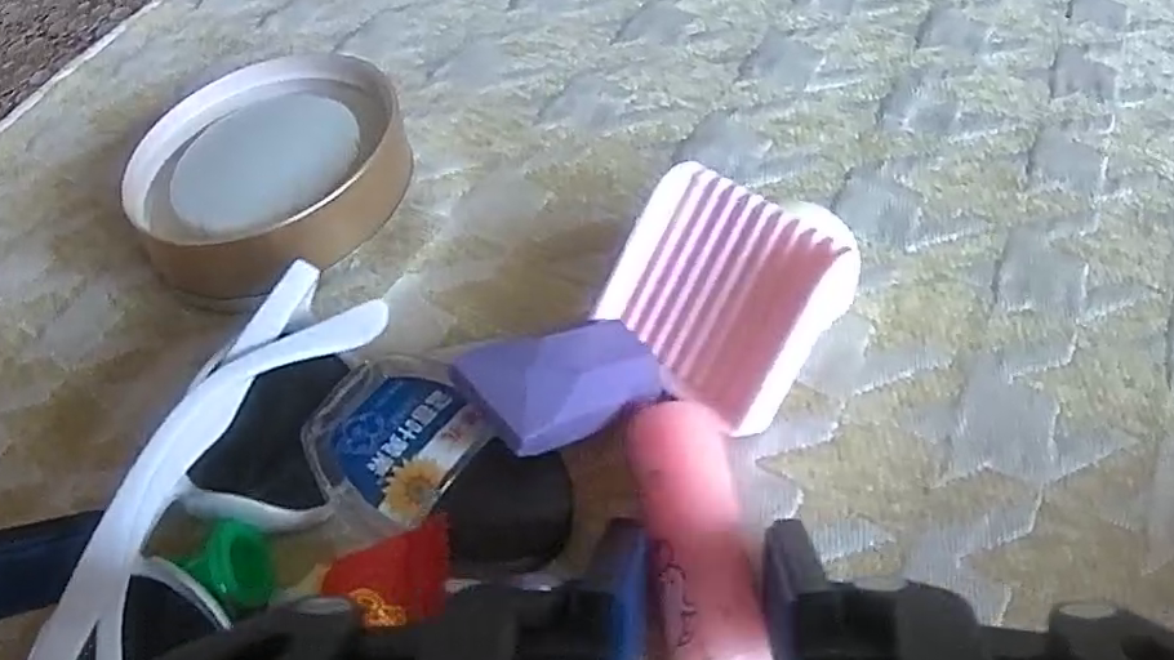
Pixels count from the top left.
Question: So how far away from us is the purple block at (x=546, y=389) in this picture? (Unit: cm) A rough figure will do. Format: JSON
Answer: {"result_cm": 17}

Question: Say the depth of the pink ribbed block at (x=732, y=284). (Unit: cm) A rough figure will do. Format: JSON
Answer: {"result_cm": 18}

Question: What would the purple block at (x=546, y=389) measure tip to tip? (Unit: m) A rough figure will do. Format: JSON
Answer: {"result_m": 0.03}

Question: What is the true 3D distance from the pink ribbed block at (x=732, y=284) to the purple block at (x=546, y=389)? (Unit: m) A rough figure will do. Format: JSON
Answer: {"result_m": 0.04}

